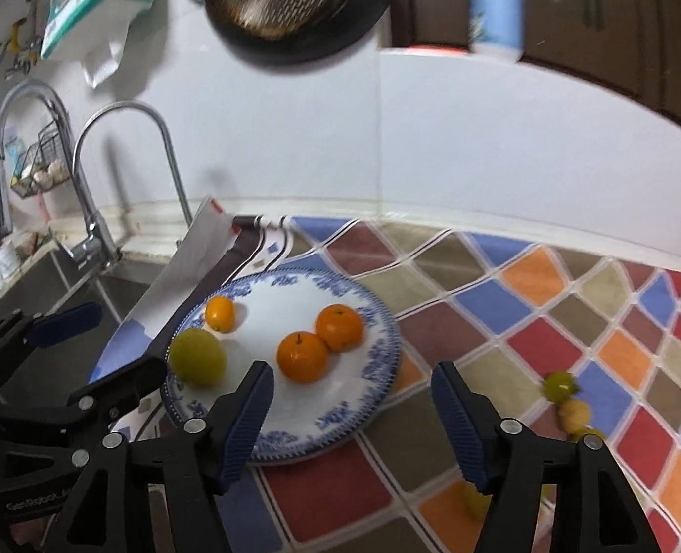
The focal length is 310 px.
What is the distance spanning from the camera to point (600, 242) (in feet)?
0.94

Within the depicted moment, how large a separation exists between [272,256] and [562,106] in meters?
0.40

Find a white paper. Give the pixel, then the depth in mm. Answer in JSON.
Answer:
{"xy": [190, 265], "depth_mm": 340}

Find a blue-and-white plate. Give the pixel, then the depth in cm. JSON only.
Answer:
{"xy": [378, 368], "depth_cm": 23.0}

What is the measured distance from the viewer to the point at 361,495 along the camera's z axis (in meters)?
0.16

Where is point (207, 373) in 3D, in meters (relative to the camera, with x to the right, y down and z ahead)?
(-0.104, 0.075, 0.213)

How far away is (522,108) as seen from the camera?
0.24 m

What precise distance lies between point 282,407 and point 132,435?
0.14 m

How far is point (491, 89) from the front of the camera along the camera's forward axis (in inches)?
9.61

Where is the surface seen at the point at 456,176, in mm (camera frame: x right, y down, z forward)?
(131, -115, 316)

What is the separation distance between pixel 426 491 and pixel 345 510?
0.05m

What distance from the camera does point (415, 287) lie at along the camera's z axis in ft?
1.05

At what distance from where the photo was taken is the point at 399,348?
242 mm

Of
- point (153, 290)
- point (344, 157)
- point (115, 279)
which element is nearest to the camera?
point (153, 290)

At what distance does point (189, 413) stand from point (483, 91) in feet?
1.32

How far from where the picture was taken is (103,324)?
337mm

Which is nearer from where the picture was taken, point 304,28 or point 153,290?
point 304,28

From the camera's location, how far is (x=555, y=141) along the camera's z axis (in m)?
0.25

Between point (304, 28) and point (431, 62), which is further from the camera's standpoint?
point (431, 62)

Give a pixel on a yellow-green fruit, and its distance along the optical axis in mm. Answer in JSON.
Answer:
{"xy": [197, 357], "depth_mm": 211}
